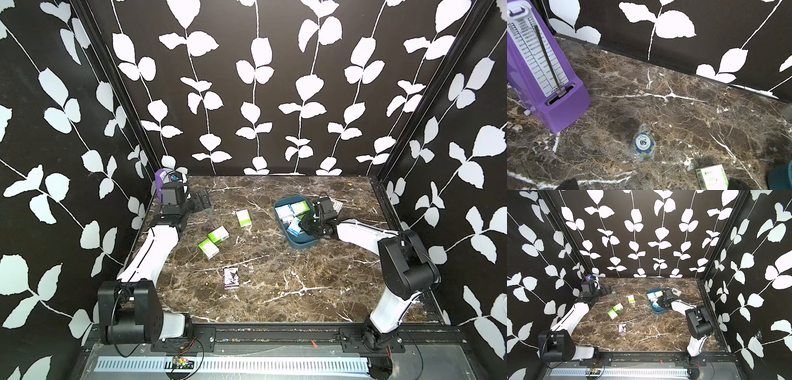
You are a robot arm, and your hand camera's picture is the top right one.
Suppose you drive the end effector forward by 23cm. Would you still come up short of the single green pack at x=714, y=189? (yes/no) No.
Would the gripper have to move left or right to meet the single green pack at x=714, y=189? Right.
